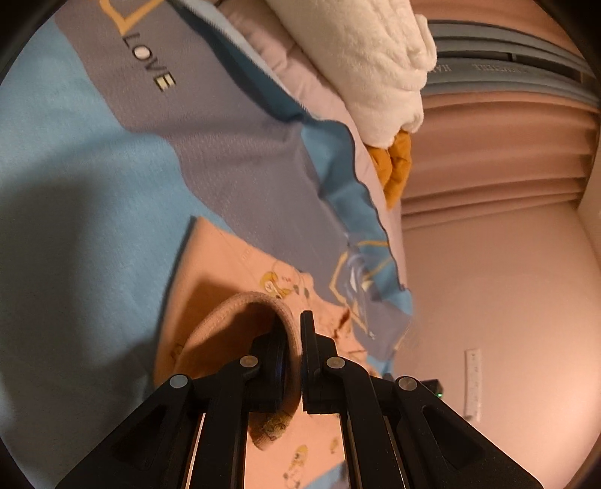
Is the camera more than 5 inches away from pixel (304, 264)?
Yes.
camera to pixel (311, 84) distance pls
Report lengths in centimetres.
21.2 centimetres, roughly.
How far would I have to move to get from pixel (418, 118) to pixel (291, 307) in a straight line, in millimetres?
That's roughly 415 millimetres.
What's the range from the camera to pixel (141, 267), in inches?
It's 3.5 inches away.
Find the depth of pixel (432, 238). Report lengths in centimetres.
Roughly 129.5 centimetres.
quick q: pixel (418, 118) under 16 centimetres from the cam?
No.
